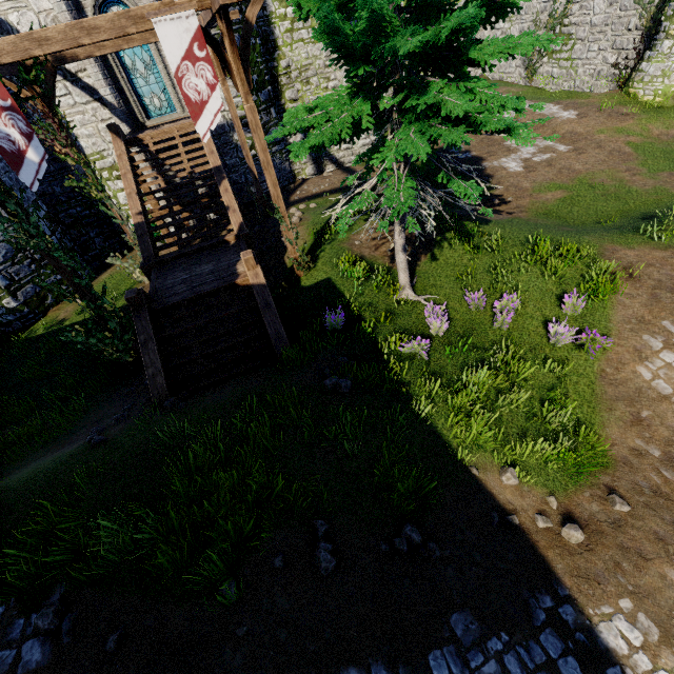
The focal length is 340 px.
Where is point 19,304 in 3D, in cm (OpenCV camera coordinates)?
(-1330, -135, 1412)

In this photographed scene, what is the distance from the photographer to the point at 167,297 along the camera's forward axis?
9.08m

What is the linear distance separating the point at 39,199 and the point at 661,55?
3062 centimetres

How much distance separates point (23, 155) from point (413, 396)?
9.23 meters

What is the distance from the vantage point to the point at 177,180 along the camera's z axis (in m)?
16.6

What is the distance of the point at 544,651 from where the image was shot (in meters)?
4.32

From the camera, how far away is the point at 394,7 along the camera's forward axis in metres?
6.16

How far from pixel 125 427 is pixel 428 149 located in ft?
25.7

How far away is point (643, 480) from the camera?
19.3ft

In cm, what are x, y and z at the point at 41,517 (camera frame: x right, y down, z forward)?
(-429, 262, 489)

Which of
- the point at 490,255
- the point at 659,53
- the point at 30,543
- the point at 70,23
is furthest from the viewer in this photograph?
the point at 659,53

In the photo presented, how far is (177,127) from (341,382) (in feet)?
40.3

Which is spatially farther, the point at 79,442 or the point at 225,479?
the point at 79,442

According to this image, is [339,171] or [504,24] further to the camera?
[504,24]

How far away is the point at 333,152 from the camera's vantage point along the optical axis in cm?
2012

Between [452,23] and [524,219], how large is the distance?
9.42m

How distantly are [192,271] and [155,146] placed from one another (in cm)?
596

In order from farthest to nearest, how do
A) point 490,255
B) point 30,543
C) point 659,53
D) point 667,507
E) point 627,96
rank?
point 627,96
point 659,53
point 490,255
point 667,507
point 30,543

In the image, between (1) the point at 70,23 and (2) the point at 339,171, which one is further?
(2) the point at 339,171

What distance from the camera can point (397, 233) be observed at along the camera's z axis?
8.73 m

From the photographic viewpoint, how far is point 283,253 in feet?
41.1

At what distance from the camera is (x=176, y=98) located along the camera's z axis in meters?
14.6

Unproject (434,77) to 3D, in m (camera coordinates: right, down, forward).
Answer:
(1.82, -4.85, 6.29)
